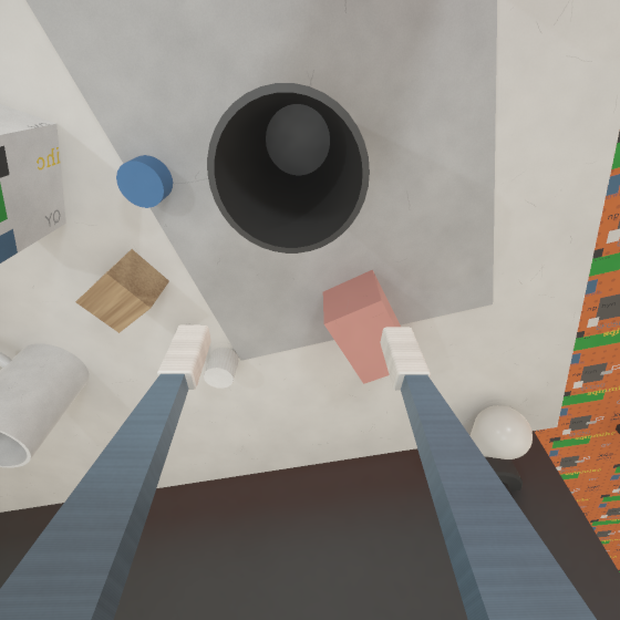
Q: Please give distance of the cap at pixel 144,181 from the mug at pixel 34,398.
a) 14.4 inches b) 9.2 inches c) 22.5 inches
A: b
Q: How far does the camera sit from the mug at pixel 34,398?
a) 5.8 inches b) 51.3 inches c) 24.8 inches d) 12.0 inches
A: d
Q: camera to the bulb at pixel 502,433 distance pls
a) 13.8 inches b) 62.1 inches c) 6.5 inches d) 29.3 inches
A: a
Q: Say the depth of the block at pixel 360,323.
a) 10.2 inches b) 18.7 inches
A: a
Q: Compute the norm of the vector from the cup at pixel 288,167 to the bulb at pixel 502,433.
a) 32.8 inches b) 51.3 inches c) 13.4 inches d) 20.9 inches
A: c
